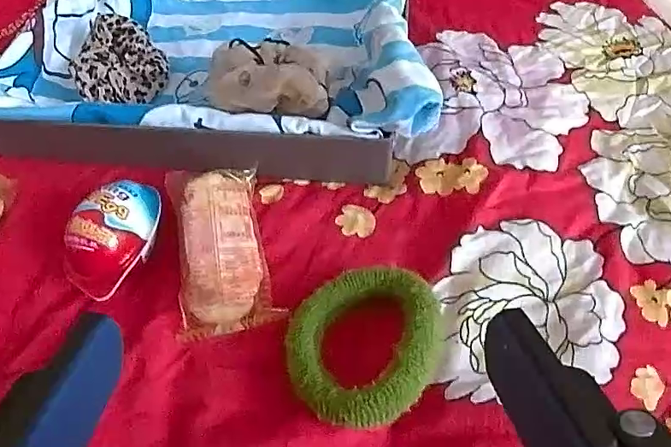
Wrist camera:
- From the camera's view, is it untrue that the snack at [219, 248] is not to the left of the egg at [112, 235]?
= no
- Ranking the objects by how close they appear to the image's bottom edge, closest first, does the egg at [112, 235] rank above the leopard-print scrunchie at [120, 60]?
= yes
- With the origin at the snack at [219, 248] and x increasing to the left in the image, is the egg at [112, 235]'s x coordinate negative or positive?
= positive
